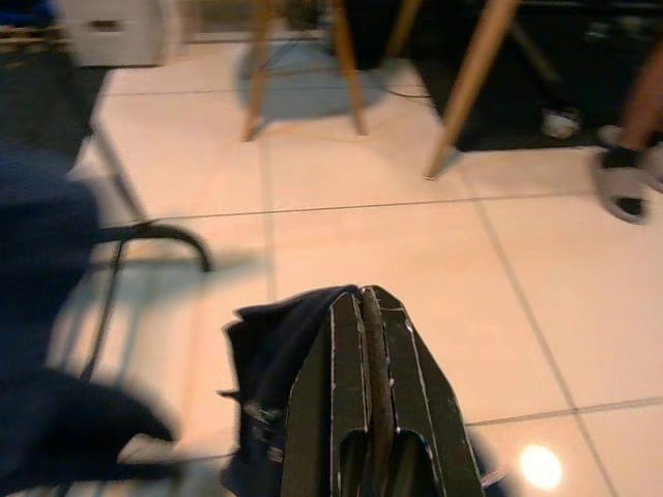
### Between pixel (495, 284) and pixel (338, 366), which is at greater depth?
pixel (495, 284)

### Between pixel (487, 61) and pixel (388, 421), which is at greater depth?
pixel (487, 61)

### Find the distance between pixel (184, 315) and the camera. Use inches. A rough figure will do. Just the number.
36

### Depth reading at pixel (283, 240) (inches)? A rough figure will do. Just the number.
40

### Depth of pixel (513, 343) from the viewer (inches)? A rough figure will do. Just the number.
35

